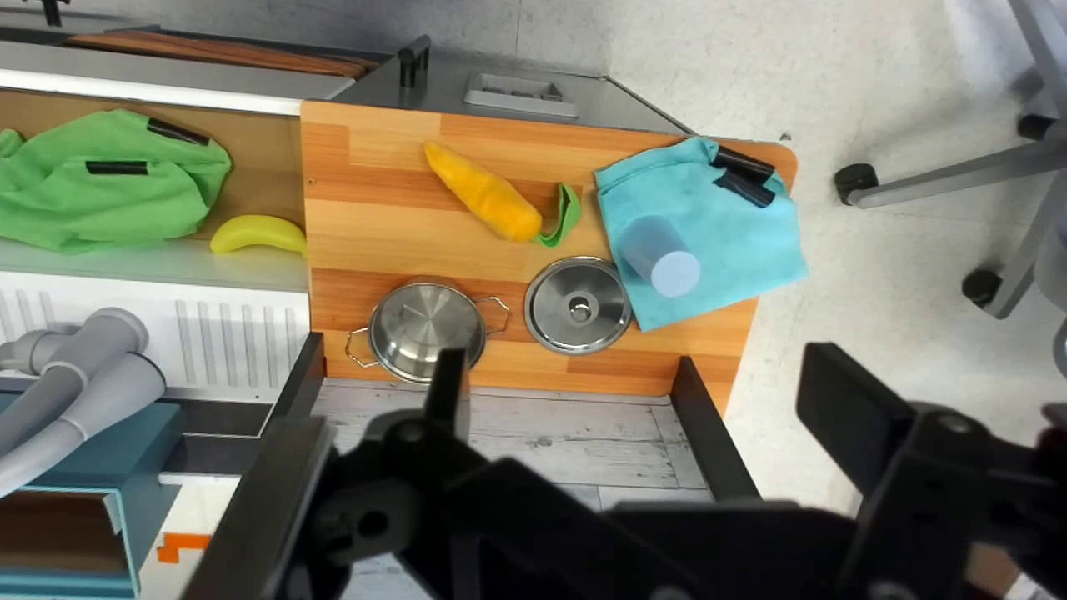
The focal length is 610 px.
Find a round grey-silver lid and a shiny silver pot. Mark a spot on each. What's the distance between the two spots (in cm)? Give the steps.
Round grey-silver lid: pixel (578, 306), depth ≈ 53.8 cm
Shiny silver pot: pixel (426, 324), depth ≈ 54.1 cm
Gap across the image ≈ 13.5 cm
Depth gap = 54.1 − 53.8 = 0.3 cm
Distance = √(gap across the image² + depth gap²) = √(13.5² + 0.3²) = 13.5 cm
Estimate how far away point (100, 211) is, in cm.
54.7
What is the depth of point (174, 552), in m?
1.392
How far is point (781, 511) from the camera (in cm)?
9.6
